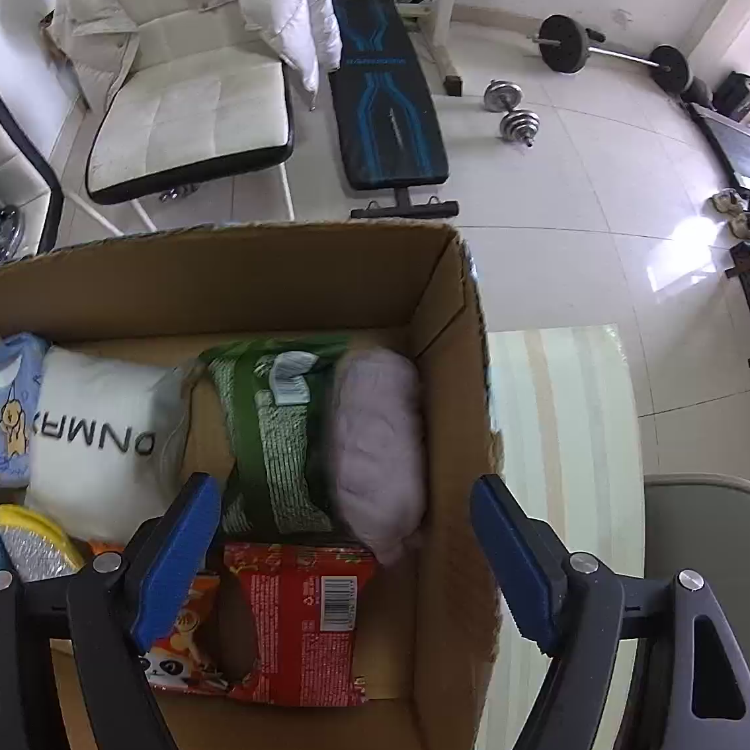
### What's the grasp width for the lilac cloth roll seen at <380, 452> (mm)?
45 millimetres

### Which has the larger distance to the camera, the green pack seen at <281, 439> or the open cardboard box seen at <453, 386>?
The green pack

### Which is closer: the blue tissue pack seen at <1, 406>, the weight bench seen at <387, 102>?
The blue tissue pack

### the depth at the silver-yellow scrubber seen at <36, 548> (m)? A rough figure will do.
0.16 metres

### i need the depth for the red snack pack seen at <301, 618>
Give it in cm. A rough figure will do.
17 centimetres

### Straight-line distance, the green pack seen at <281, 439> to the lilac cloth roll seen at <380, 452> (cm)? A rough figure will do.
5 centimetres

